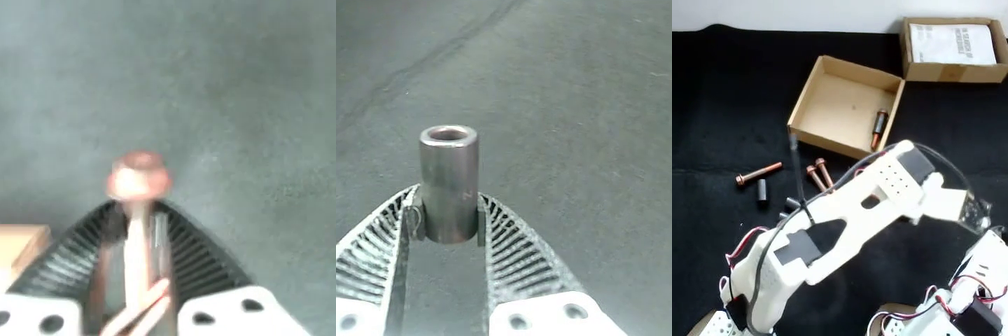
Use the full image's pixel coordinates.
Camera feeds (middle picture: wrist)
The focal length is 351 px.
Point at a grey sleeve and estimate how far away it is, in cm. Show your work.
Position in the image: (449, 166)
Edge pixels: (449, 125), (449, 243)
Size in the image = 243 - 125 = 118 px
True size ≈ 4.1 cm
Depth = focal length · true size / size in the image = 351 · 4.1 / 118 = 12.2 cm
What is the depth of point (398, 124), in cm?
26.8
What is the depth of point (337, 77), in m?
0.29
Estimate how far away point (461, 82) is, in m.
0.28
